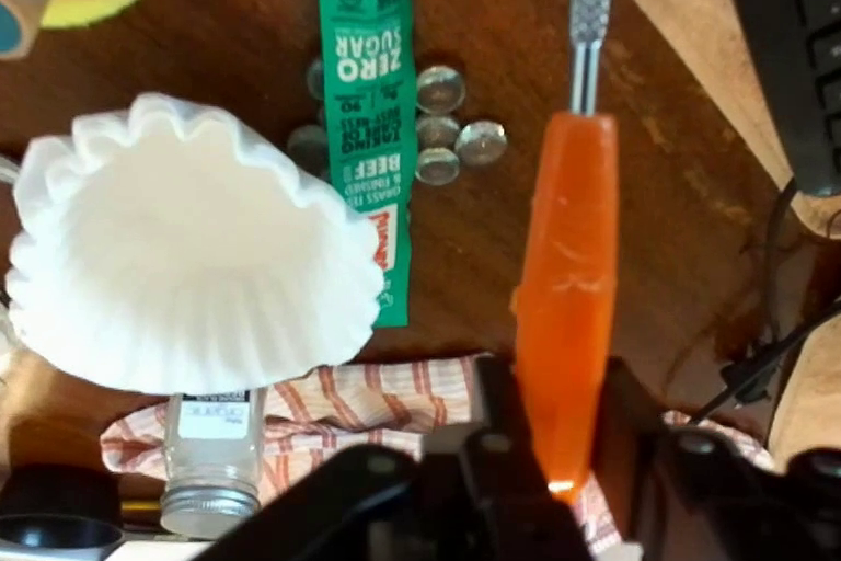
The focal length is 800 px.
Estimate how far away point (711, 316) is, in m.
0.421
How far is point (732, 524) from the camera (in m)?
0.099
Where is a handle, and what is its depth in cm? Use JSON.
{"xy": [566, 292], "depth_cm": 14.9}
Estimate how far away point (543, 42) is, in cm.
26.9
